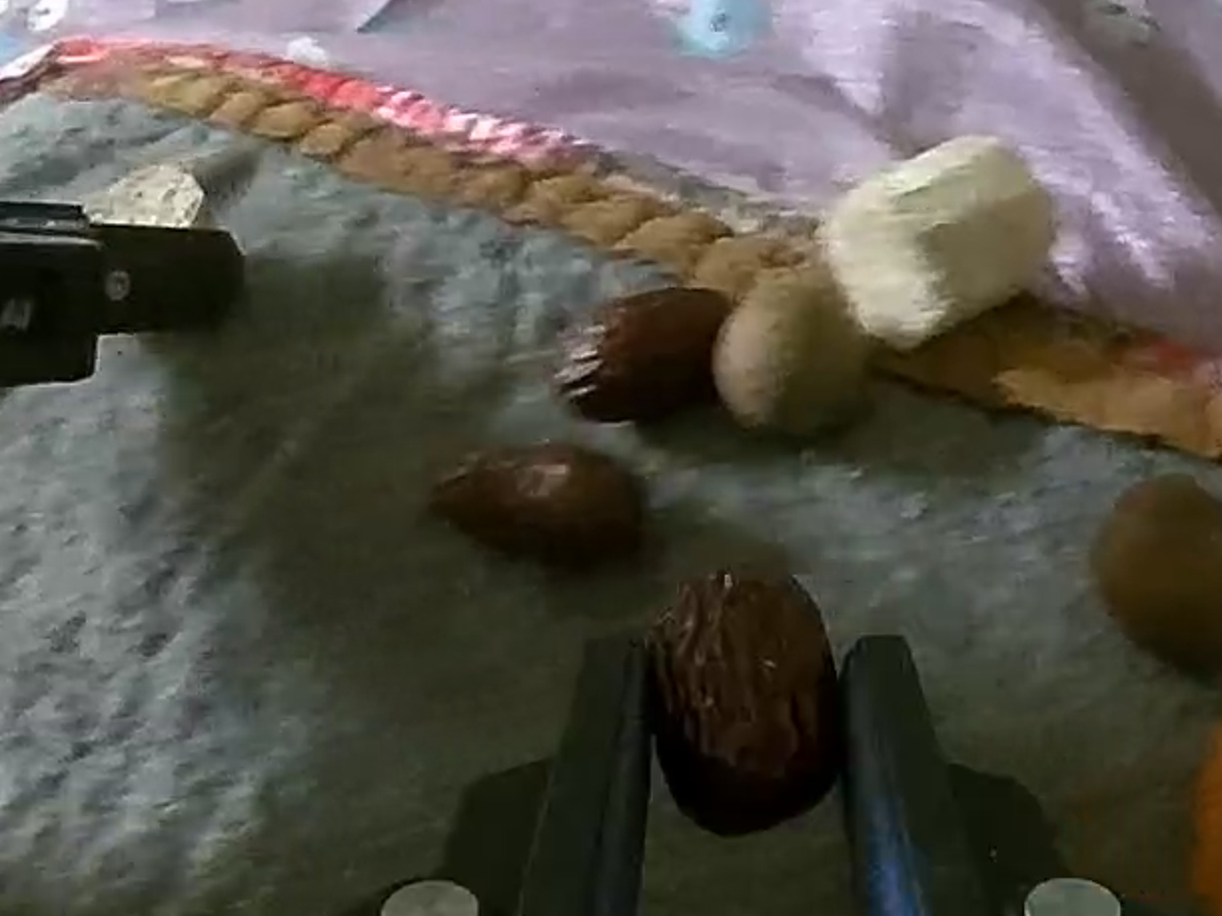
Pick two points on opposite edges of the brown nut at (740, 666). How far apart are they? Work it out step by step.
True size ≈ 2.5 cm
Opposite edges: (729, 570), (759, 828)
Size in the image = √((759 - 729)² + (828 - 570)²) = 260 px
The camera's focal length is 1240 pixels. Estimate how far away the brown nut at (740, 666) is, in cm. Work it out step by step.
Depth = focal length · true size / size in the image = 1240 · 2.5 / 260 = 11.9 cm
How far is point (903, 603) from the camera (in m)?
0.170
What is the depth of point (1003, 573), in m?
0.170
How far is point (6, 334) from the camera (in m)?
0.131
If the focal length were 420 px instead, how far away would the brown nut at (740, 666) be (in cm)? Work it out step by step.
Depth = focal length · true size / size in the image = 420 · 2.5 / 260 = 4.0 cm
